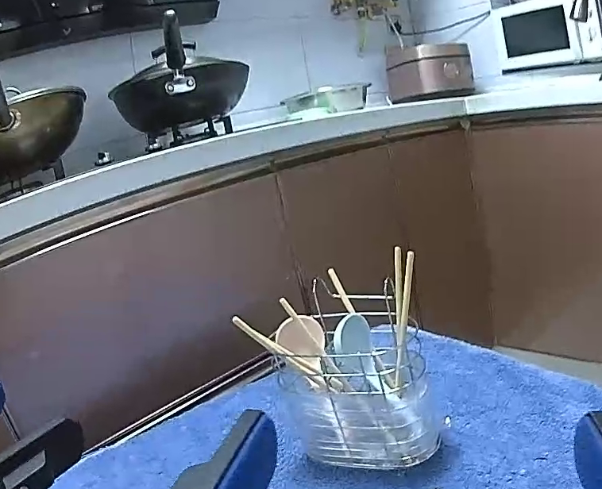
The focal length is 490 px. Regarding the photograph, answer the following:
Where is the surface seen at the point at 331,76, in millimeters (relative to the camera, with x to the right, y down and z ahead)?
(85, -589, 1653)

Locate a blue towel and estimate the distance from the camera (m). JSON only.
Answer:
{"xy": [514, 468], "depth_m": 0.375}

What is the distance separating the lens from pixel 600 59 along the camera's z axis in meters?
1.263

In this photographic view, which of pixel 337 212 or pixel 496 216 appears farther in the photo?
pixel 496 216

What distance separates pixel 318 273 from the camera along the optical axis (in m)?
0.933

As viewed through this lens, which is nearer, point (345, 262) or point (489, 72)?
point (345, 262)

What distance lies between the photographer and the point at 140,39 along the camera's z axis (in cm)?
124.0

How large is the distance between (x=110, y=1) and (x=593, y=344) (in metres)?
1.542

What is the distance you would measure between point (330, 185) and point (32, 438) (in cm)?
83.0

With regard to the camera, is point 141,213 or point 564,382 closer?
point 564,382

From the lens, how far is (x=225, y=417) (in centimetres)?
60.4

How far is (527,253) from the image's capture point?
3.814ft

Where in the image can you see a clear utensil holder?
(369, 413)

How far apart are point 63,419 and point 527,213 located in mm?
1182

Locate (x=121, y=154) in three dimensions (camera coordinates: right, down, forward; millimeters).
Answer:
(-496, -246, 1256)

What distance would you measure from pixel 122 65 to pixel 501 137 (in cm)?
102.7

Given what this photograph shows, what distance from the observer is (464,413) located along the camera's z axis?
0.480m

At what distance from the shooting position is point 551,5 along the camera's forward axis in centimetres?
135.1

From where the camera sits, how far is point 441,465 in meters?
0.413
